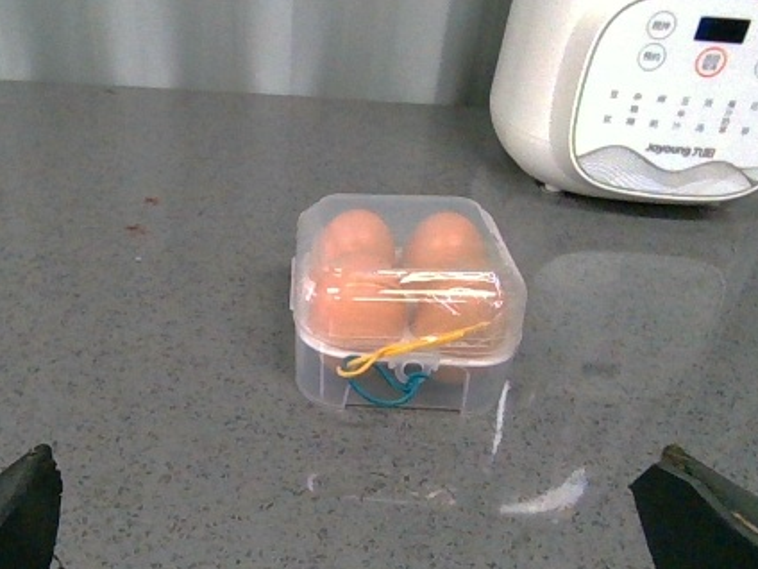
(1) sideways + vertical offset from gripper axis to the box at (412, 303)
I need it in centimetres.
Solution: right: 4.6; down: 7.5
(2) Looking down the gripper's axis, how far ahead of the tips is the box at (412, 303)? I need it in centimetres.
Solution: 18.8
